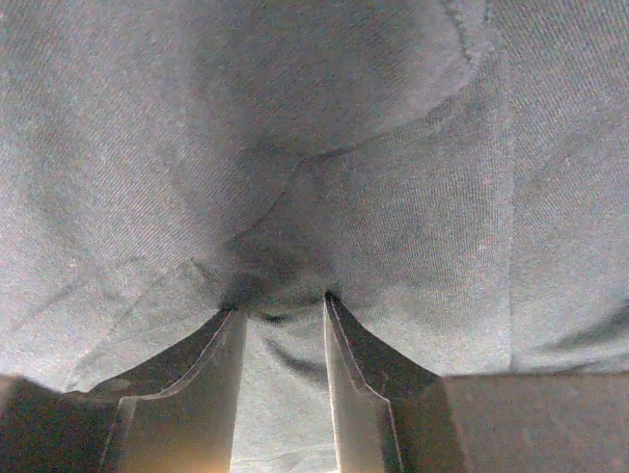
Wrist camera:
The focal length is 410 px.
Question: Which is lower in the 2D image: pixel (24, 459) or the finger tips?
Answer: pixel (24, 459)

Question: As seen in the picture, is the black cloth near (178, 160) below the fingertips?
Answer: no

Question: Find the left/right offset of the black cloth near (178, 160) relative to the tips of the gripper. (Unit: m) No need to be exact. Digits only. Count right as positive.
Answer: -0.03

